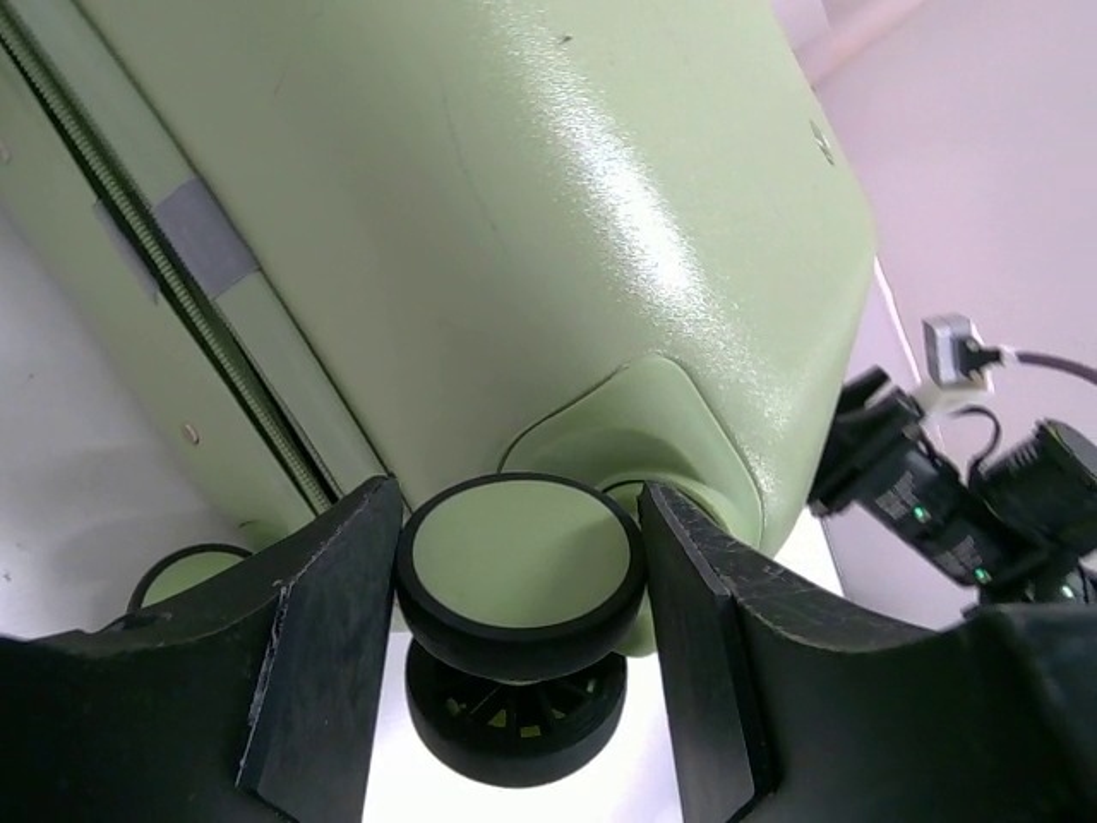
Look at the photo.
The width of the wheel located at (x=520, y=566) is 0.05 m.
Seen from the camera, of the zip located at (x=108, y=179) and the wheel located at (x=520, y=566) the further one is the zip.
